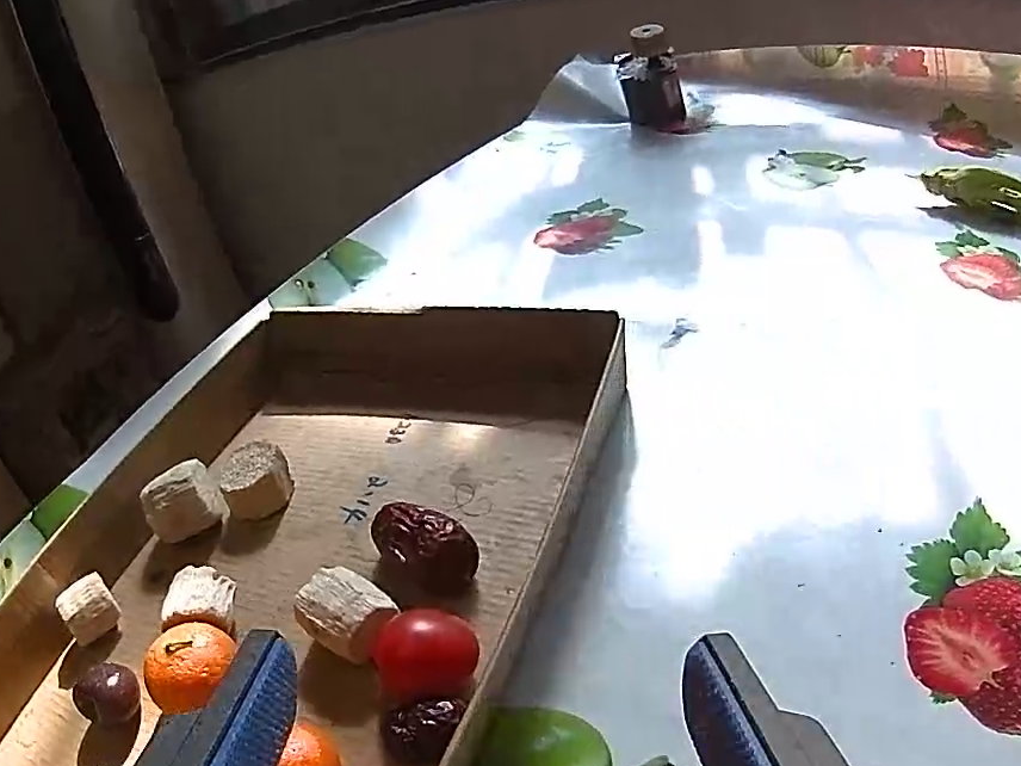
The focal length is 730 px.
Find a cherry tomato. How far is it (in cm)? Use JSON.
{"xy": [427, 652], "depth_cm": 21.5}
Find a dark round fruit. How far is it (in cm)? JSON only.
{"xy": [414, 733], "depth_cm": 20.3}
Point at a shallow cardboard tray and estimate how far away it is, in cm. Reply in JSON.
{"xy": [481, 415], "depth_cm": 33.7}
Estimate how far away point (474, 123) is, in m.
1.499
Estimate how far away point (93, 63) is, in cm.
147.2
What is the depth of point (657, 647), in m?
0.227
